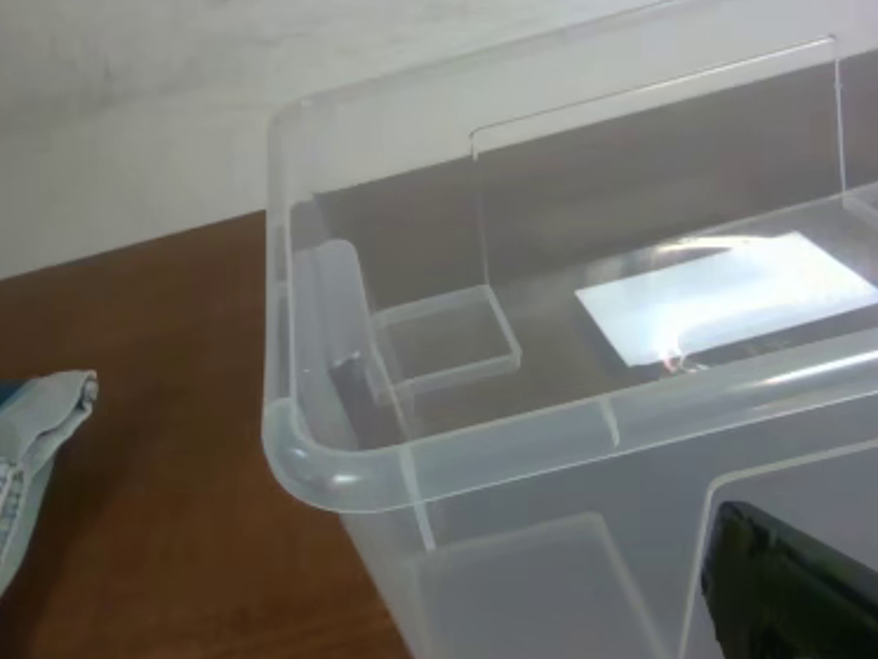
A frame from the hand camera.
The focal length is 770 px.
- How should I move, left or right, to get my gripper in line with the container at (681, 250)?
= right
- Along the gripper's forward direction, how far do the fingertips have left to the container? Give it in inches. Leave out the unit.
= 12.6
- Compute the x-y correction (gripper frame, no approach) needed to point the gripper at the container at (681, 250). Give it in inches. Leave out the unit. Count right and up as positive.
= 7.5, -4.0
